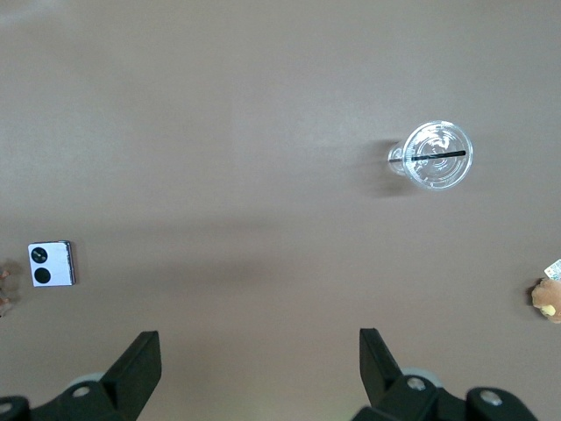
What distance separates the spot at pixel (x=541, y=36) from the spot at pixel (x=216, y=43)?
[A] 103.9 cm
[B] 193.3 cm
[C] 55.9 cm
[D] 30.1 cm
[C] 55.9 cm
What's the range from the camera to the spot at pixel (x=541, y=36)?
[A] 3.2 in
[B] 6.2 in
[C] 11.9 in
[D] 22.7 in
[D] 22.7 in
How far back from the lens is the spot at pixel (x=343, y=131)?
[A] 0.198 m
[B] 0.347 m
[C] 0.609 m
[C] 0.609 m
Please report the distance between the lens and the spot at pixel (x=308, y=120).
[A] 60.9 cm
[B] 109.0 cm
[A] 60.9 cm
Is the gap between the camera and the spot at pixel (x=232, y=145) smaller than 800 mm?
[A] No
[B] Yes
[B] Yes
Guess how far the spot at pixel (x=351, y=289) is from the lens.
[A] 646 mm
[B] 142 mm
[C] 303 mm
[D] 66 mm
[A] 646 mm
